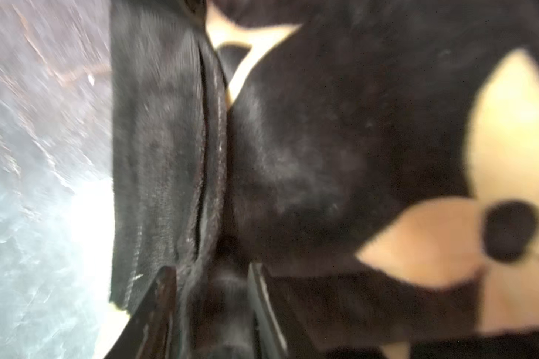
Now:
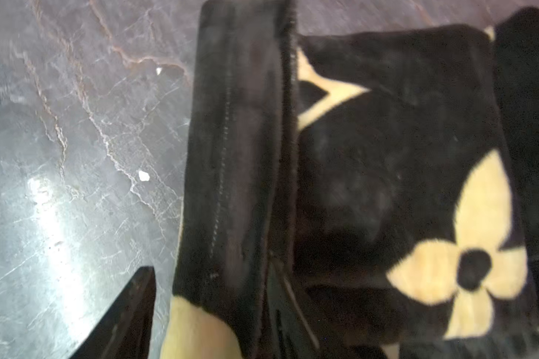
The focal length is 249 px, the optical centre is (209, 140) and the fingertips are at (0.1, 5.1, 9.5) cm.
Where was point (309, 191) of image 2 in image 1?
[253, 167]
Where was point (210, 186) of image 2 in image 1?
[131, 185]
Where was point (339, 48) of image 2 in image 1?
out of view
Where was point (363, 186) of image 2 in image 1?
[314, 147]
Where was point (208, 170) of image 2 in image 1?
[128, 169]
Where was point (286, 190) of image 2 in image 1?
[213, 173]
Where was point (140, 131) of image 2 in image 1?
[80, 143]
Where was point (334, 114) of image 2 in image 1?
[261, 69]
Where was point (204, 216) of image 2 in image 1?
[128, 217]
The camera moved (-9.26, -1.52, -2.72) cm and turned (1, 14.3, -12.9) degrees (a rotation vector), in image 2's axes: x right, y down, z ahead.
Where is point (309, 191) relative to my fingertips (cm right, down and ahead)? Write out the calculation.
In image 1: (253, 167)
Lens distortion: small
With the camera's turn undone = (253, 167) rotated by (-1, -14.3, 12.9) degrees = (183, 173)
Shift in x = 183 - 309 = -126 px
Pixels from centre = 183 - 209 = -26 px
Depth = (focal length * move right - pixels from centre * move ahead) / shift = (249 * (-9.26) - (-26) * (-2.72)) / (-126) = (-2305.74 - 70.72) / (-126) = -2376.46 / (-126) = 18.9 cm
Right of the camera ≈ 7.7 cm
Down from the camera ≈ 3.6 cm
From the fingertips = (right, down, depth) - fingertips = (7.7, 3.6, 18.9) - (0.1, 5.1, 9.5) = (7.6, -1.5, 9.4) cm
Between the fingers? no
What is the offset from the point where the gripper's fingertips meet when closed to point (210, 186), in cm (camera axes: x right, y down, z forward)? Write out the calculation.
In image 1: (131, 185)
Lens distortion: small
With the camera's turn undone = (131, 185) rotated by (-1, -14.3, 12.9) degrees = (45, 167)
Shift in x = 45 - 210 = -165 px
Pixels from centre = 45 - 209 = -164 px
Depth = (focal length * move right - pixels from centre * move ahead) / shift = (249 * (-9.26) - (-164) * (-2.72)) / (-165) = (-2305.74 - 446.08) / (-165) = -2751.82 / (-165) = 16.7 cm
Right of the camera ≈ 0.1 cm
Down from the camera ≈ 2.9 cm
From the fingertips = (right, down, depth) - fingertips = (0.1, 2.9, 16.7) - (0.1, 5.1, 9.5) = (0.0, -2.2, 7.2) cm
Between the fingers? no
